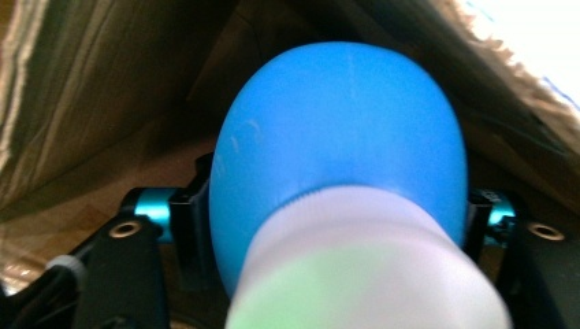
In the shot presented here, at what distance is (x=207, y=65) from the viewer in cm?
19.9

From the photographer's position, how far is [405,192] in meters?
0.079

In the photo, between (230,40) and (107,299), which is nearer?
(107,299)

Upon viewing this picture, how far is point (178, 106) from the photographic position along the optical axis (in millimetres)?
201

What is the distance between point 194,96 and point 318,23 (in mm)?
96

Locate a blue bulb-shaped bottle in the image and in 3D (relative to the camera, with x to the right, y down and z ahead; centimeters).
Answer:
(338,152), at (1.3, -0.3, 7.8)

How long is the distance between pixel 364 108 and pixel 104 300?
0.245ft

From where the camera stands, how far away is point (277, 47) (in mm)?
195

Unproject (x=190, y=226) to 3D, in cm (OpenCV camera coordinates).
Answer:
(-3.1, 1.9, 9.3)

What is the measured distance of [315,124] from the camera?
0.260 feet

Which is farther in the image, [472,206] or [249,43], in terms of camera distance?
[249,43]

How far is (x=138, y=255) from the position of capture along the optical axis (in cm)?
7.3

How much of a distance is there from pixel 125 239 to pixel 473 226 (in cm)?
10.7

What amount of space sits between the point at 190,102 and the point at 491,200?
18.3 centimetres

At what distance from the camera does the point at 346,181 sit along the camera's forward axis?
0.251ft

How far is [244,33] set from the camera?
19.1 cm

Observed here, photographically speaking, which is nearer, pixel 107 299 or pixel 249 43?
pixel 107 299

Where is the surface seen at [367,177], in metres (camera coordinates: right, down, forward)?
(0.020, 0.003, 0.077)
